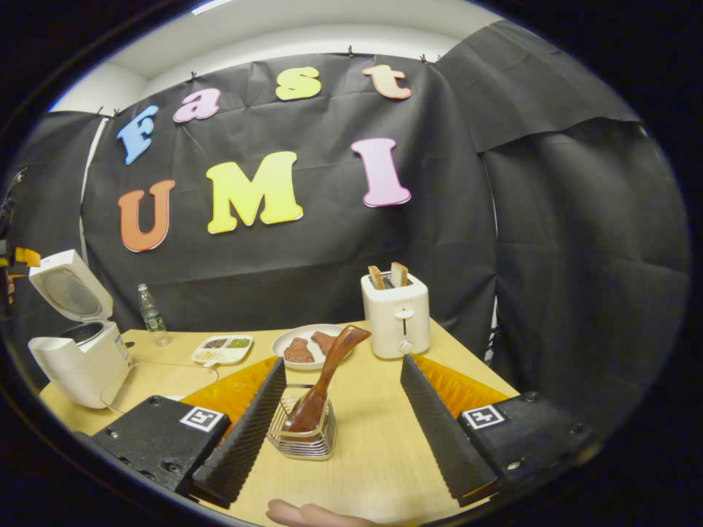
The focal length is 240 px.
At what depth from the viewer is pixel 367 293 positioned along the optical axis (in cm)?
47.1

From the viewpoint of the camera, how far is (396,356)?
447 millimetres

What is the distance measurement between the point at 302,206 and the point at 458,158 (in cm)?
64.3

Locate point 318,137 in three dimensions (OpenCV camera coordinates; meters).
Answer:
(-0.115, -0.529, 0.747)

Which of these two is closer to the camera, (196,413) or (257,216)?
(196,413)

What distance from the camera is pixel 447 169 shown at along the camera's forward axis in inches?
30.73

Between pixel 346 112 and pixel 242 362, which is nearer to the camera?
pixel 242 362

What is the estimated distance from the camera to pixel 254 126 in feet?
2.333

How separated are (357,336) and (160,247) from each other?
84.9 cm

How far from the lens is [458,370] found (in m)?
0.370

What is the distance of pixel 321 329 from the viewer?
61.0 cm

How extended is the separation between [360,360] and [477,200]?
77.7cm

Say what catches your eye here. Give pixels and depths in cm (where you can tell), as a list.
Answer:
- wooden spoon (324, 380): 24.1 cm
- wire chopstick holder (303, 438)
- worktop (375, 454)
- plate (313, 347): 53.1 cm

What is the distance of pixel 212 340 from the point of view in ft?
1.873

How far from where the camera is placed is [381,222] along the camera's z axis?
78.0 centimetres

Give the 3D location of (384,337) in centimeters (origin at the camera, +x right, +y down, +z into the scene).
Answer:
(6.7, 16.6, 44.0)

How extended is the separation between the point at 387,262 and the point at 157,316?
31.47 inches

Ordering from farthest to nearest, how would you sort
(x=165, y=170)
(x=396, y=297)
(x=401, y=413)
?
(x=165, y=170) > (x=396, y=297) > (x=401, y=413)
